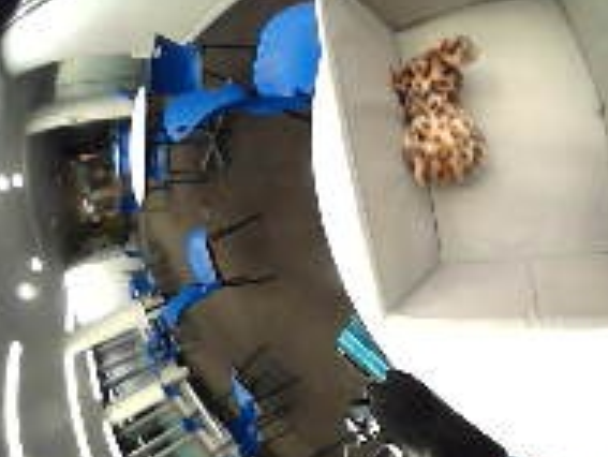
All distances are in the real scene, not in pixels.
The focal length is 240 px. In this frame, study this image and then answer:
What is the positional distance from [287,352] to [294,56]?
2269mm

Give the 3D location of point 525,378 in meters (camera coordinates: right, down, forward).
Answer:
(0.286, 0.202, 0.193)

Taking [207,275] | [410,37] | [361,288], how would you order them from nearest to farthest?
[410,37], [361,288], [207,275]

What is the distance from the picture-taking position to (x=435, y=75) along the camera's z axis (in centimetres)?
18.8

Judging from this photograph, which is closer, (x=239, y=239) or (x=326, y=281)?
(x=326, y=281)

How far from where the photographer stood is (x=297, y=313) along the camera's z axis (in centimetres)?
197.8

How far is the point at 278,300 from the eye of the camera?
2139 mm

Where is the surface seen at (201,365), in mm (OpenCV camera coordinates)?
(-2302, 2695, 4601)

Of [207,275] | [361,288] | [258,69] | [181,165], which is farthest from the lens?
[181,165]

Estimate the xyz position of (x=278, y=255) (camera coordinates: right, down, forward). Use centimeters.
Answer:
(-21.5, 21.9, 203.2)

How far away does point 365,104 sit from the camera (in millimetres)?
196

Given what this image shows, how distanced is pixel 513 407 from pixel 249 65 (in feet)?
8.458

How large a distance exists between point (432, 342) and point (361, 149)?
0.971ft

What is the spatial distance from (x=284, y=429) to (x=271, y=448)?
136.7cm

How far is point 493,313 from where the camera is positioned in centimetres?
11.7

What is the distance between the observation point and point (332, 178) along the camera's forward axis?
0.391 meters

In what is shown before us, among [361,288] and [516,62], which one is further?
[361,288]

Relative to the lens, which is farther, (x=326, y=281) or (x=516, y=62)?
(x=326, y=281)

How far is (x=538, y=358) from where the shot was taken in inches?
7.15

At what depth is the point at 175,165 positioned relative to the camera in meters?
3.645

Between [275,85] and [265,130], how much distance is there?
105.9 centimetres

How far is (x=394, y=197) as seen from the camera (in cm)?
20.5

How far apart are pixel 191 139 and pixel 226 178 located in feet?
2.240
